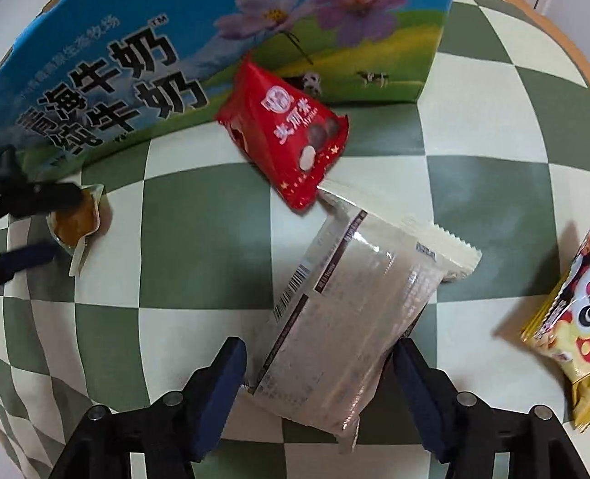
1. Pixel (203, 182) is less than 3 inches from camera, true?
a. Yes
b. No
b
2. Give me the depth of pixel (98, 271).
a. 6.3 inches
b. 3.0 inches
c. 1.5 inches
a
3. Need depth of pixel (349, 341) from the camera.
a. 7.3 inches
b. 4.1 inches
b
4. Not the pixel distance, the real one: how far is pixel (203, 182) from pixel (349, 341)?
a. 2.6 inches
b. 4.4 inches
b
